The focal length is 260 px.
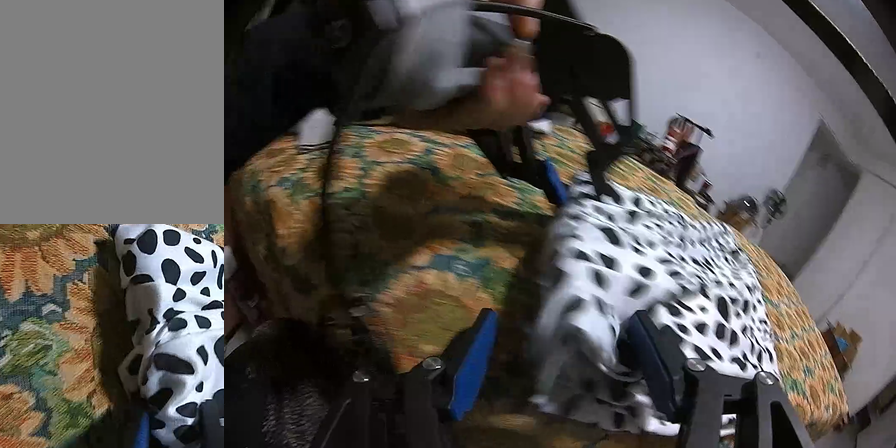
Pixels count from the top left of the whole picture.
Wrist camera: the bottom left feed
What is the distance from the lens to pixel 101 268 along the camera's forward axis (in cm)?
11.8

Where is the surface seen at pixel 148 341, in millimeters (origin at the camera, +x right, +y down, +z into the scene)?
(14, 2, 99)

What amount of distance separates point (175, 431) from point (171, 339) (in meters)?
0.036

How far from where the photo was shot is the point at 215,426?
0.085m

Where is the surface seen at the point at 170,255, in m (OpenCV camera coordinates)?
(0.023, -0.033, 0.102)

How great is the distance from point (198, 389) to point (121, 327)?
0.045 meters

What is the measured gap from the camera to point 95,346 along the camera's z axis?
11.5cm

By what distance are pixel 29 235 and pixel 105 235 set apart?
0.036 m

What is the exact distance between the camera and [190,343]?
97mm

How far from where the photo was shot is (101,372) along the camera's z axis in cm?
11.5

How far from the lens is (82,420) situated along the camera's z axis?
0.362ft

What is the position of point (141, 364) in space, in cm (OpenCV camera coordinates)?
(1.1, 1.1, 10.0)

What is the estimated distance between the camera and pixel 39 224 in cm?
10.6

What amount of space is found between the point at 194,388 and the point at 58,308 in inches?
2.52

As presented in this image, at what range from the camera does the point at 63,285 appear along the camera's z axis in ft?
0.361

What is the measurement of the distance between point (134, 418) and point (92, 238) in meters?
0.081

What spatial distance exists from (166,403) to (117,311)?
4.8 centimetres

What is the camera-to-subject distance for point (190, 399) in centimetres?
9.6
